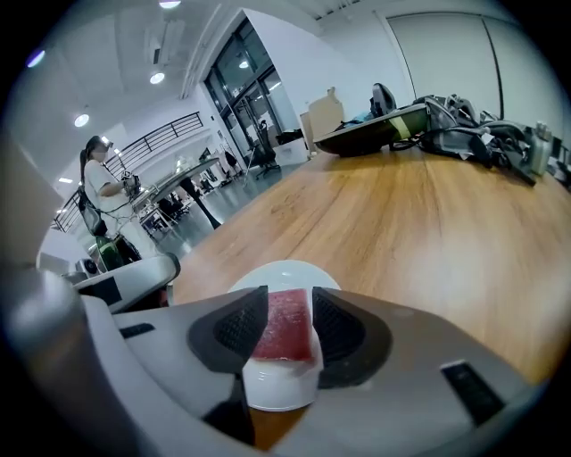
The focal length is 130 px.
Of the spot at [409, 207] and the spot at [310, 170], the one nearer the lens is the spot at [409, 207].
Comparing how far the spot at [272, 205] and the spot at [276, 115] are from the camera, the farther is the spot at [276, 115].
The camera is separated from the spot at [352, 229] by 7.1 in.
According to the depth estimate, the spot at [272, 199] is 15.4 in from the camera.
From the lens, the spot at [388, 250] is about 5.2 in away.
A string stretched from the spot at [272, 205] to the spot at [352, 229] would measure 8.8 in.
